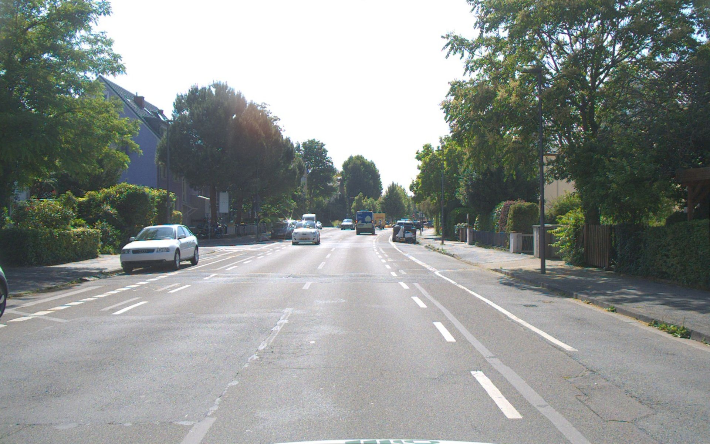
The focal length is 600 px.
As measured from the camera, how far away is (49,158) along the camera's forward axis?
20588 millimetres

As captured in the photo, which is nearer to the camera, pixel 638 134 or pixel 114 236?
pixel 638 134

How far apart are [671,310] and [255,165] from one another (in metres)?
40.8

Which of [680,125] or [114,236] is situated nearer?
[680,125]

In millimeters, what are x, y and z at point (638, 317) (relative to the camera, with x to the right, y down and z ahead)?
(4656, 1589, 10026)

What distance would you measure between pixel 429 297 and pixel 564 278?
241 inches

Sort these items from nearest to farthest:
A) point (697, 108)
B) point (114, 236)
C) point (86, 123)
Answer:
point (697, 108) < point (86, 123) < point (114, 236)

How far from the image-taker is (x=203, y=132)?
46.5 meters

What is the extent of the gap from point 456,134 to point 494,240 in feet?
47.5

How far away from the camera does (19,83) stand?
1866 cm

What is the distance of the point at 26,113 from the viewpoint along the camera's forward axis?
17.2 meters

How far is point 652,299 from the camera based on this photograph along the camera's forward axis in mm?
11585

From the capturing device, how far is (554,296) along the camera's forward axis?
12778mm

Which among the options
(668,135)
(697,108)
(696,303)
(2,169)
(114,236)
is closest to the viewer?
(696,303)

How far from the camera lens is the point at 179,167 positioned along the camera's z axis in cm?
4643

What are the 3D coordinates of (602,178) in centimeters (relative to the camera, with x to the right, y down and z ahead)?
(607, -94, 1497)

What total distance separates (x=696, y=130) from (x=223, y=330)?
11669 mm

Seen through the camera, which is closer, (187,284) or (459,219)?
(187,284)

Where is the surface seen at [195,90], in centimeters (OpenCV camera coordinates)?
(-1394, -1033, 5047)

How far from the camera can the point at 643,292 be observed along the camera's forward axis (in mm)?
12631

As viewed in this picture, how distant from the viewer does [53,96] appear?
18077mm

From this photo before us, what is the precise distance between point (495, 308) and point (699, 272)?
552 centimetres

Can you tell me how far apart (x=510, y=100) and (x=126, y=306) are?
11.7 metres
